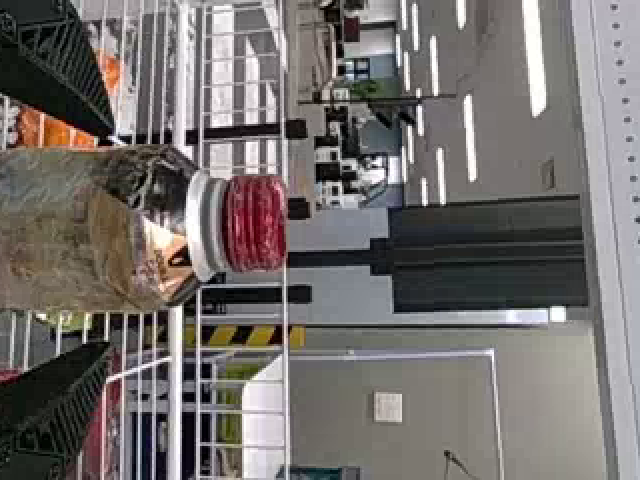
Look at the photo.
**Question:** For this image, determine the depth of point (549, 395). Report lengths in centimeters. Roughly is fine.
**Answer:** 191 cm

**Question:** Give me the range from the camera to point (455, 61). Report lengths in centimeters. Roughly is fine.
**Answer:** 684 cm

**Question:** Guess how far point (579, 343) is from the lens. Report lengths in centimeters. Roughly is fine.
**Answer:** 191 cm

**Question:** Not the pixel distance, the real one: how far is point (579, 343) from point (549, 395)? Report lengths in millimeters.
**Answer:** 253 mm

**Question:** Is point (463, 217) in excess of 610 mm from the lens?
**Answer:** yes

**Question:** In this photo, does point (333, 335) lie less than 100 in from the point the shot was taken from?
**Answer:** yes

